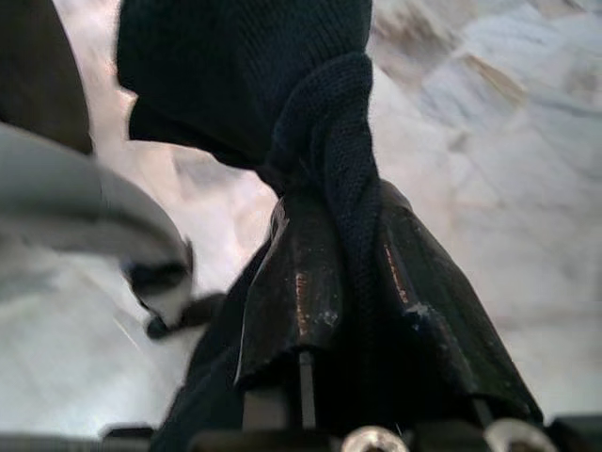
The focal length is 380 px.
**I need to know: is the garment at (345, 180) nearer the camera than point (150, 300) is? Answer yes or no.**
yes

